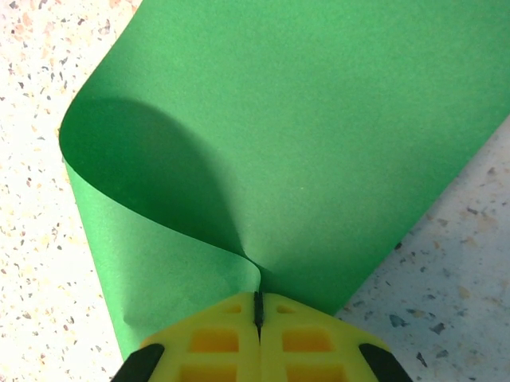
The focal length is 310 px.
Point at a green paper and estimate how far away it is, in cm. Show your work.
Location: (252, 141)
Edges: (70, 178), (452, 178)
Size in the image = 452 − 70 = 382 px
Real size ≈ 11.0 cm
Depth = focal length × real size ÷ size in the image = 310 × 11.0 ÷ 382 = 8.9 cm
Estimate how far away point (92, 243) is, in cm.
10.2
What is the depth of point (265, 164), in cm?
8.7
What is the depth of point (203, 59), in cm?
8.9
